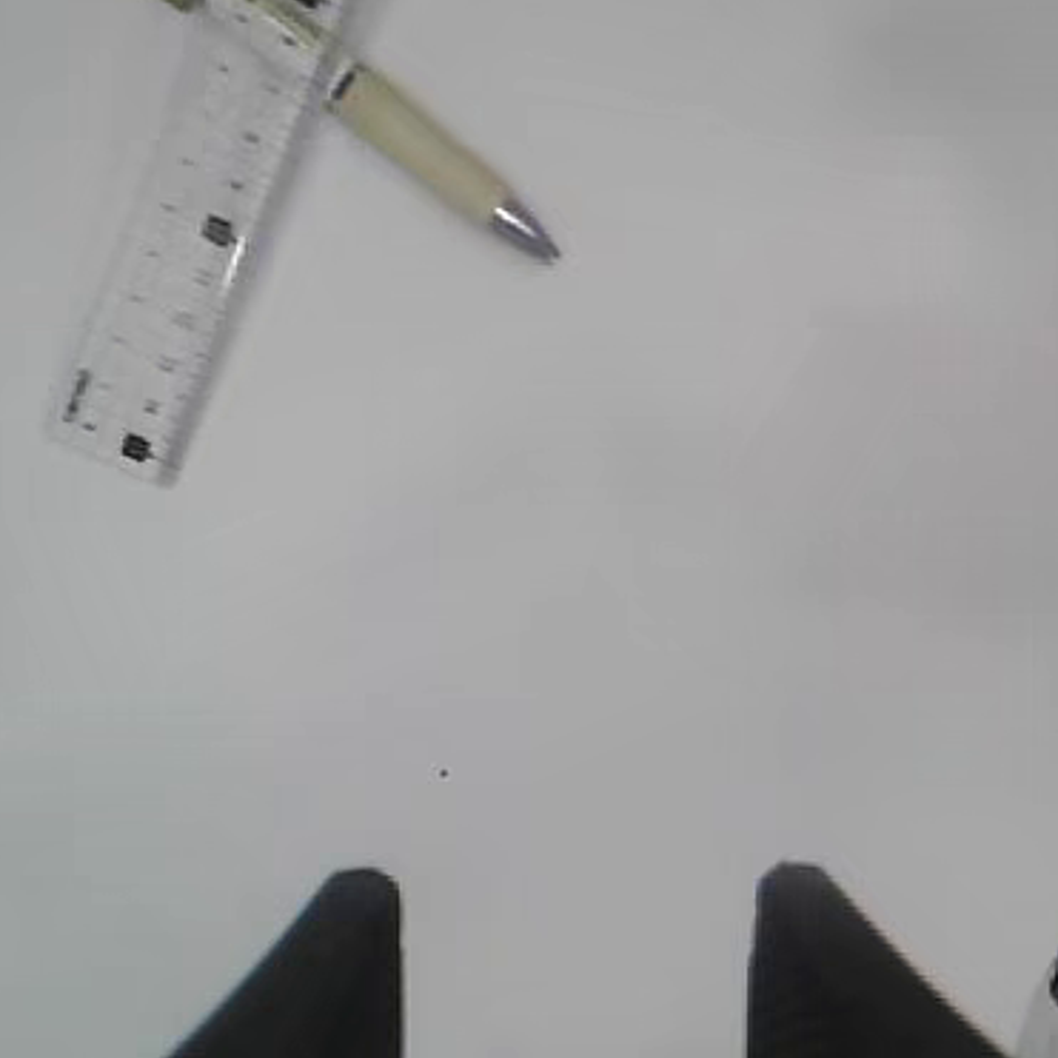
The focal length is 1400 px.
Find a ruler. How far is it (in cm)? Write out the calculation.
Position in the image: (246, 89)
Opposite edges: (143, 183), (267, 226)
Size in the image = √((267 − 143)² + (226 − 183)²) = 131 px
Physical size ≈ 2.7 cm
Depth = focal length × physical size ÷ size in the image = 1400 × 2.7 ÷ 131 = 28.9 cm
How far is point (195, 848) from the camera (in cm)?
31.9
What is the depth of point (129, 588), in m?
0.308
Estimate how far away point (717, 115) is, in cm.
29.1
